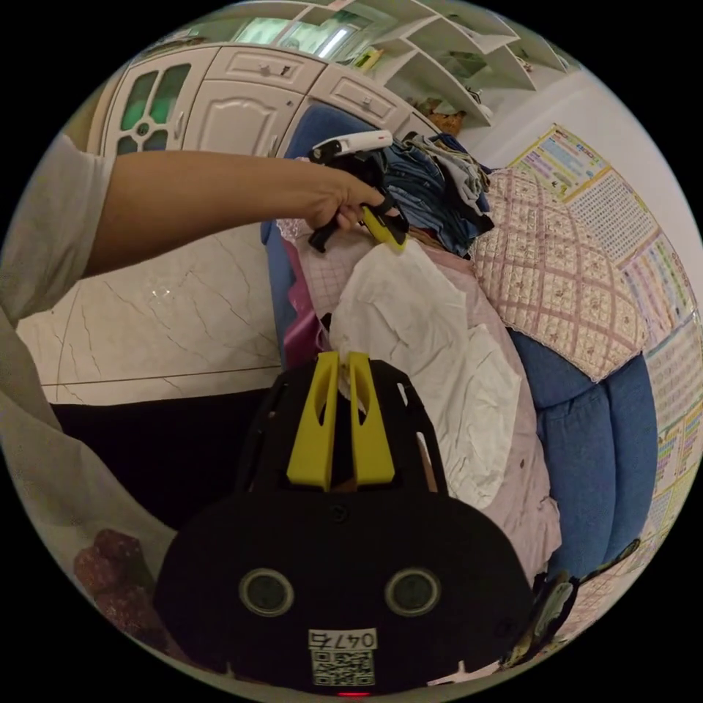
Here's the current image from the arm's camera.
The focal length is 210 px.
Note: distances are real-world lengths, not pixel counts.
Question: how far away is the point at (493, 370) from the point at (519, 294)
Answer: From the point at (519, 294) to the point at (493, 370) it is 43.2 cm.

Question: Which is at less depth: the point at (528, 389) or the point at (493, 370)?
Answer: Of the point at (528, 389) and the point at (493, 370), the camera is closer to the point at (493, 370).

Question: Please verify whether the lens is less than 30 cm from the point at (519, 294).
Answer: Nope

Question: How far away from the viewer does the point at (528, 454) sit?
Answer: The camera sees the point at (528, 454) at a depth of 58.8 cm.

